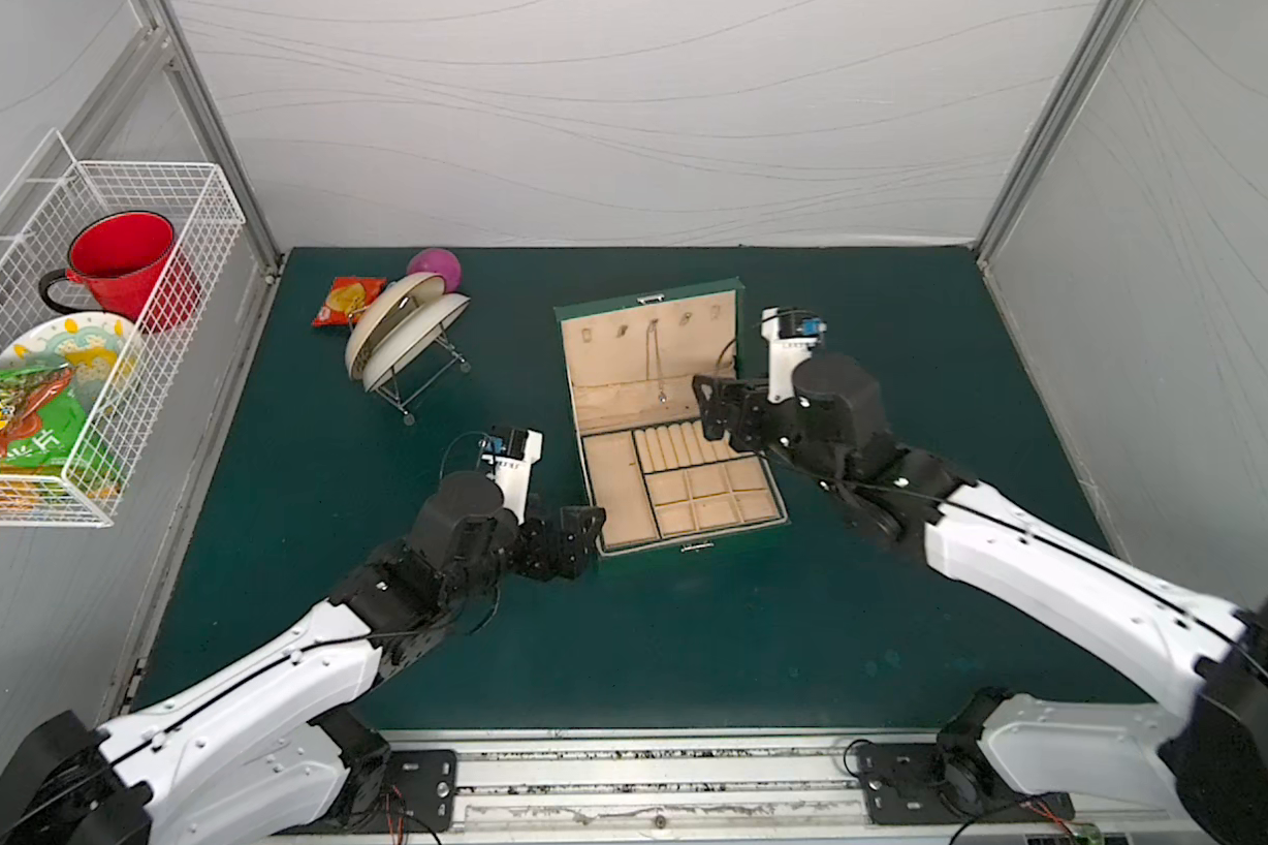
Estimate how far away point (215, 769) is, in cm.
47.0
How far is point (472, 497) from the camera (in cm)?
64.0
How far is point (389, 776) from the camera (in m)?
0.755
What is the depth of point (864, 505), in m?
0.604
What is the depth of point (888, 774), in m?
0.759
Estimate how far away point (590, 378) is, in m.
0.933
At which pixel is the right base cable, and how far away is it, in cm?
(844, 754), 75.9 cm
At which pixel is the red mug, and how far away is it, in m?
(131, 265), 0.664 m
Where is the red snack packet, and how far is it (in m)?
(347, 298), 1.148 m
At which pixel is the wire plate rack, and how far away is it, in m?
(443, 353), 1.078 m
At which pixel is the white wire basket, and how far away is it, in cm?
(128, 259), 68.1 cm
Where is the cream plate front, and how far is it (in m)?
(439, 318), 0.916 m
